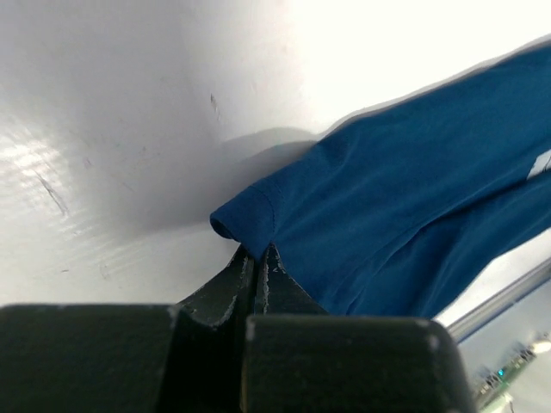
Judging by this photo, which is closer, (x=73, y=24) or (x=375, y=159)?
(x=73, y=24)

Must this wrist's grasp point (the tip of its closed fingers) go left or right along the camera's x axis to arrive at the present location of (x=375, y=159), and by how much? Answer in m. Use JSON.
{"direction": "right", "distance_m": 0.060}

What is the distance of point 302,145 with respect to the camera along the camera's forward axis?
157 mm

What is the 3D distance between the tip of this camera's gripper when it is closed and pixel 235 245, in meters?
0.028

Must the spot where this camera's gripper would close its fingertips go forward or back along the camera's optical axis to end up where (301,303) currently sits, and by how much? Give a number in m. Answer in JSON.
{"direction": "back", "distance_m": 0.068}

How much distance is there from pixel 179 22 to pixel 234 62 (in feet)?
0.074

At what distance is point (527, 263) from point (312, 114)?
0.439 meters

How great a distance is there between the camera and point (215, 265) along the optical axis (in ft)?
0.574

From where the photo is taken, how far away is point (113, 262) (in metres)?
0.145

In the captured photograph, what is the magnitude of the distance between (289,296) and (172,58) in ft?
0.278

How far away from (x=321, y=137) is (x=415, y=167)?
0.074 m

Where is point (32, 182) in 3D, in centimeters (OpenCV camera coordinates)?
(-8.1, -0.9, 11.2)

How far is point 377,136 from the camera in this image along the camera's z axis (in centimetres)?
17.0

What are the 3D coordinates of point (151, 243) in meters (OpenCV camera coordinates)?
(-0.054, 0.016, 0.149)

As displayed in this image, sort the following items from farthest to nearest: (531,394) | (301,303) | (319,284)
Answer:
1. (531,394)
2. (319,284)
3. (301,303)

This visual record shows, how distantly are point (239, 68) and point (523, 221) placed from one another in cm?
30.4

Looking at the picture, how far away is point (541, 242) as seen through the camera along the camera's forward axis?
407 mm

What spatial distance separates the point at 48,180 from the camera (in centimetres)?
11.4

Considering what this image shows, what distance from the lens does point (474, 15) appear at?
0.159 metres

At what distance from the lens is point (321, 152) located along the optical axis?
0.159 meters

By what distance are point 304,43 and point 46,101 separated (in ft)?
0.297

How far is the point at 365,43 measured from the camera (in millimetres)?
141

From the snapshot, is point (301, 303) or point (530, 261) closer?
point (301, 303)

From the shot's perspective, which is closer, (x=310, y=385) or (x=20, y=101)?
(x=310, y=385)

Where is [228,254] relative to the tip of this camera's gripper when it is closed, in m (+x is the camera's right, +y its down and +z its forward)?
(-0.018, 0.006, 0.025)

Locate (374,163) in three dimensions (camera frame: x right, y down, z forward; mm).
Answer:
(54, -24, 181)

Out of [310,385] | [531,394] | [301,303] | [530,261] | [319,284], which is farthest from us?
[531,394]
